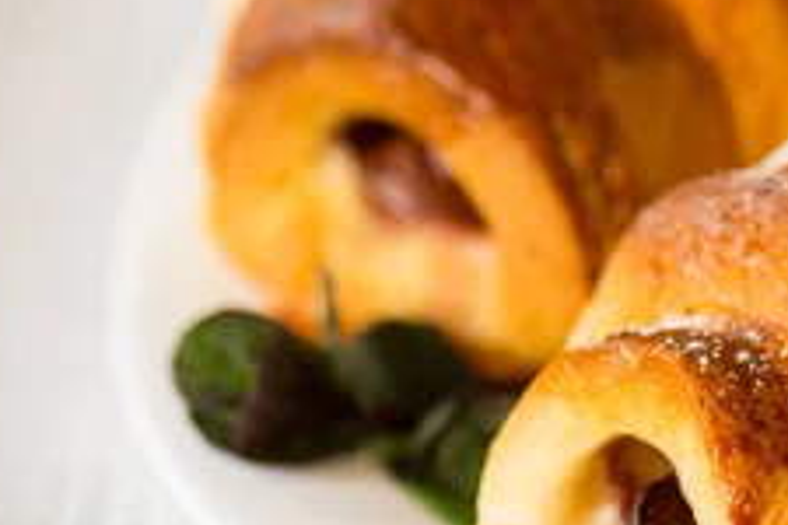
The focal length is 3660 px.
Q1. Depth check: which is nearer the camera, the point at (730, 355) or the green leaf garnish at (344, 400)?
A1. Going with the point at (730, 355).

Q2. Give me the depth of the point at (117, 481).
A2. 17.9 inches.

Q3. Find the depth of the point at (670, 404).
A3. I'd estimate 14.1 inches.

Q4. I'm checking: the point at (267, 460) further than 37 inches from the camera? Return a boolean.
A4. false

